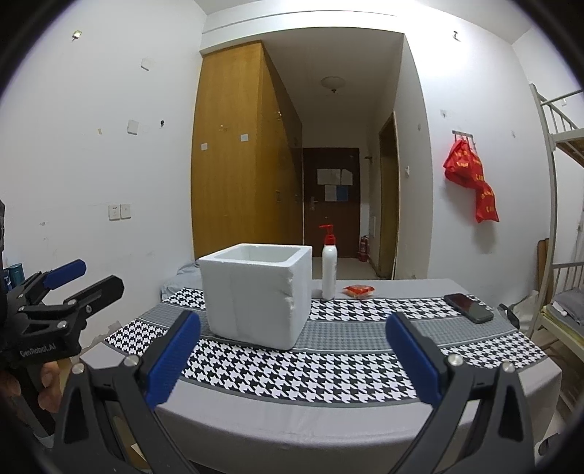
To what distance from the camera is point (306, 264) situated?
45.0 centimetres

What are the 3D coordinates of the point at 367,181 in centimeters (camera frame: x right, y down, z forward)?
(136.5, -120.6, 377.6)

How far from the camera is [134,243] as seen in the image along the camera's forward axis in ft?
3.670

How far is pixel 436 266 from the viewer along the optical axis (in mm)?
1356

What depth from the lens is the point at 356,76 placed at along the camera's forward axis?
6.450 ft

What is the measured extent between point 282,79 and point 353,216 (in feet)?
8.627

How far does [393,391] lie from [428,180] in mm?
1538

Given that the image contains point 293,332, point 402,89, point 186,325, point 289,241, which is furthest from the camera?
point 289,241

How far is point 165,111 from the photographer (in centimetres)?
120.1

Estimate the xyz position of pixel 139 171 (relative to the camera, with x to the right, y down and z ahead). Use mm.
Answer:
(-955, -476, 1096)

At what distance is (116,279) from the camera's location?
0.124 meters

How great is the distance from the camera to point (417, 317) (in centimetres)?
45.2

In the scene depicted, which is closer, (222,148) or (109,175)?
(109,175)

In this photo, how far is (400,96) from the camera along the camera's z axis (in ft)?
5.257

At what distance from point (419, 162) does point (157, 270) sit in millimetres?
2099

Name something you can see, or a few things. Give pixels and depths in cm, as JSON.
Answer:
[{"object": "bench", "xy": [255, 408], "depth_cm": 23.7}, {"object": "foam box", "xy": [255, 295], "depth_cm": 36.2}]

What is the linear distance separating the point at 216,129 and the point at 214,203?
2.016ft

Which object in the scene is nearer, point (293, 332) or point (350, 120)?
point (293, 332)
